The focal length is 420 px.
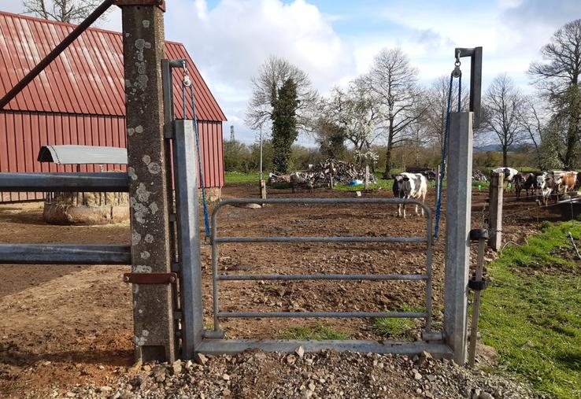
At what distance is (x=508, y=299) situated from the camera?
17.3 feet

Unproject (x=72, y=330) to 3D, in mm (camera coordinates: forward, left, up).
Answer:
(3662, 1924, -1151)

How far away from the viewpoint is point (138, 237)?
2.87 metres

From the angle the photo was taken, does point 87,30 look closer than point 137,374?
No

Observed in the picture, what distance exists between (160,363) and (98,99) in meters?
14.6

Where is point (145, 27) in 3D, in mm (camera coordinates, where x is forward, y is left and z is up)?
(2740, 957, 1131)

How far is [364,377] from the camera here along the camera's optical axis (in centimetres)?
279

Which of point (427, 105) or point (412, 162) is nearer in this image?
point (427, 105)

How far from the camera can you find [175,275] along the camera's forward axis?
2.93 metres

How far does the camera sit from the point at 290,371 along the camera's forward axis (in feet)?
9.33

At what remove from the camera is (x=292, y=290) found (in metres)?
5.07

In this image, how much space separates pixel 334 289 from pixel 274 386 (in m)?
2.54

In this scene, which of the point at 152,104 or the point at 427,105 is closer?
the point at 152,104

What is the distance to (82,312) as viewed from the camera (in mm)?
4234

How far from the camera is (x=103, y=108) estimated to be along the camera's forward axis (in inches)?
600

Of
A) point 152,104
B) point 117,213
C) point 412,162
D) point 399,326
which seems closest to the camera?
point 152,104

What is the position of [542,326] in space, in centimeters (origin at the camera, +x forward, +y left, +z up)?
(441, -267, -134)

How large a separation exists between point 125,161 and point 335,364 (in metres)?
10.7

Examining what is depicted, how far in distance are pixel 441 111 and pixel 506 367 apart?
1439 inches

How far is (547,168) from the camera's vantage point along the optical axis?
108ft

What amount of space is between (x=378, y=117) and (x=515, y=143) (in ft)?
58.8

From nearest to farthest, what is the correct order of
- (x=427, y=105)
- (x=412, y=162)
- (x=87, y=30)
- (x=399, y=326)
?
(x=399, y=326) < (x=87, y=30) < (x=427, y=105) < (x=412, y=162)

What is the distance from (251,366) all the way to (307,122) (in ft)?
115
